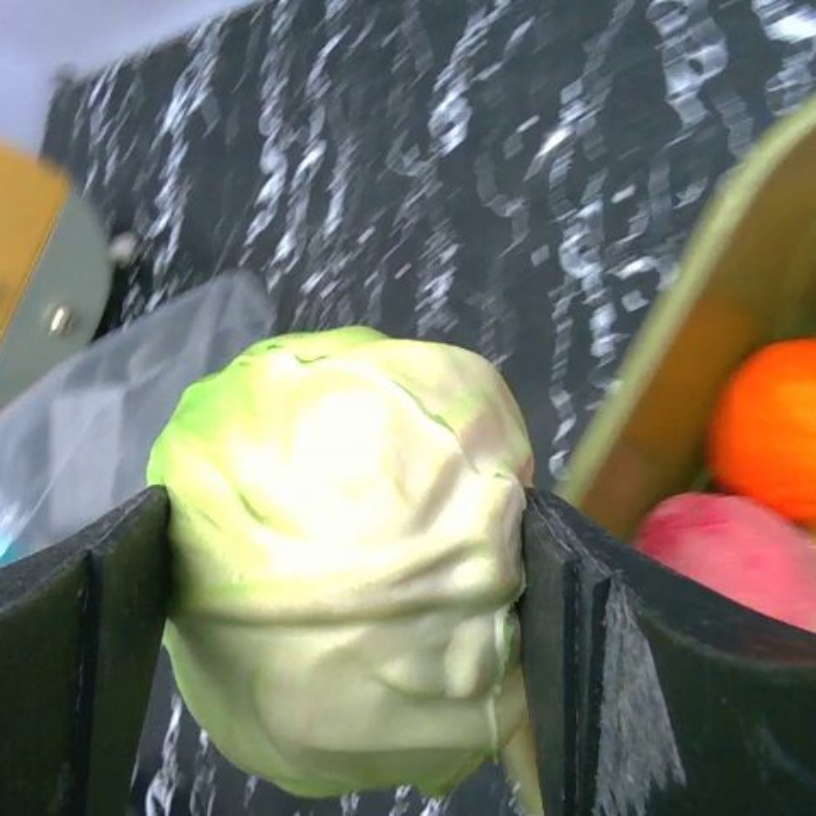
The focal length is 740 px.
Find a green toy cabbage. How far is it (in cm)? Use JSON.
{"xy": [339, 466], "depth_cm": 12.2}
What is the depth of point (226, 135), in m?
0.662
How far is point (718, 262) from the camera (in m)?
0.233
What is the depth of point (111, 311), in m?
0.707
